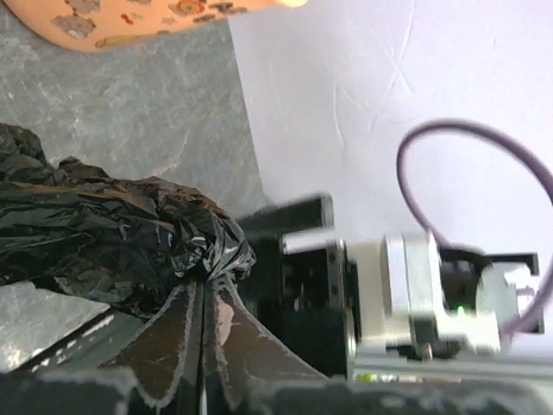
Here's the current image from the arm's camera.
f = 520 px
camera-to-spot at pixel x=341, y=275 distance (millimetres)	320
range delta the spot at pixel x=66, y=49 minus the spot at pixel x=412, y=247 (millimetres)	197
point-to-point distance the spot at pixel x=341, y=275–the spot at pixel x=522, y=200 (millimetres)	557
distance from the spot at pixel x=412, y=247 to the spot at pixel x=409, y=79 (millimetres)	550
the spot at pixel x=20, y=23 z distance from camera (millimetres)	443
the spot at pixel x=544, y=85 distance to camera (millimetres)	736
